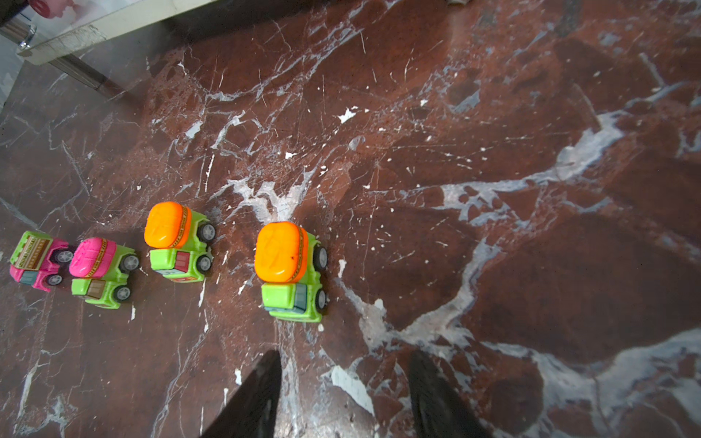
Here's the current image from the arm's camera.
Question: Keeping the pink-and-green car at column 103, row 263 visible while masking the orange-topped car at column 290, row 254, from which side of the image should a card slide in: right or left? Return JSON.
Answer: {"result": "right"}

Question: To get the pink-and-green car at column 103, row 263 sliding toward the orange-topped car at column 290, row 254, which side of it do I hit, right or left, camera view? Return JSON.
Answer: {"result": "left"}

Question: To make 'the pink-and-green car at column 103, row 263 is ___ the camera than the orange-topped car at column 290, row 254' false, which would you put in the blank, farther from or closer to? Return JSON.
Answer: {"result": "closer to"}

